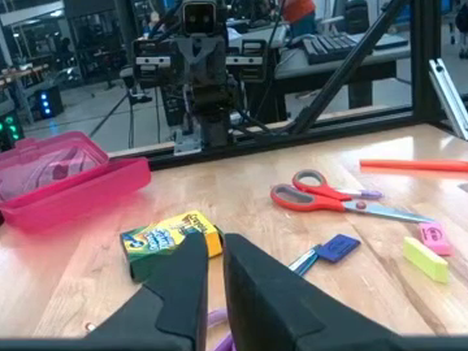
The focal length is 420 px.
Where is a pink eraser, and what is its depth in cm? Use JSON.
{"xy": [432, 234], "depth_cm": 38.6}
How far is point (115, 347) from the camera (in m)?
0.035
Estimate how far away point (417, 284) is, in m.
0.338
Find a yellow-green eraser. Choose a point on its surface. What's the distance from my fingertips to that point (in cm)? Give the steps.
Where the fingertips would meet: at (216, 254), depth ~ 11.0 cm
Yellow-green eraser: at (432, 265), depth ~ 33.8 cm
Ahead = object depth - fingertip depth = 33.8 - 11.0 = 22.8 cm
Right of the fingertips ~ 19.6 cm
Down from the fingertips ~ 5.0 cm
Total distance = sqrt(ahead**2 + right**2 + down**2) = sqrt(22.8**2 + 19.6**2 + 5.0**2) = 30.5 cm
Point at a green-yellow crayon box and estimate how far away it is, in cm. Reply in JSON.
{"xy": [152, 241], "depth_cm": 44.7}
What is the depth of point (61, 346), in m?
0.036
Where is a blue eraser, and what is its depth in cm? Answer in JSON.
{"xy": [334, 250], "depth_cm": 39.6}
